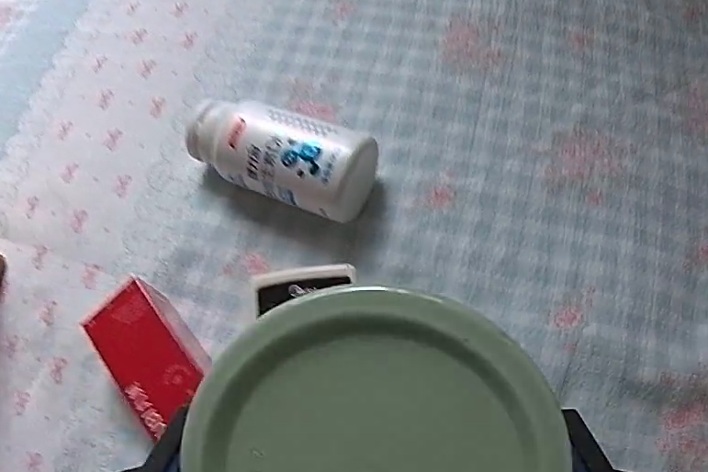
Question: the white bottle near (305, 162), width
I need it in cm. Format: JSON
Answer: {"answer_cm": 5.0}

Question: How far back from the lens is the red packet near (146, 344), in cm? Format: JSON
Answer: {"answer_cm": 27.3}

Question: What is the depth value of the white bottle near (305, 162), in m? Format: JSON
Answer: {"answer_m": 0.301}

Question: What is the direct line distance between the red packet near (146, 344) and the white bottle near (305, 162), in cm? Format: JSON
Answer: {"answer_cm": 12.8}

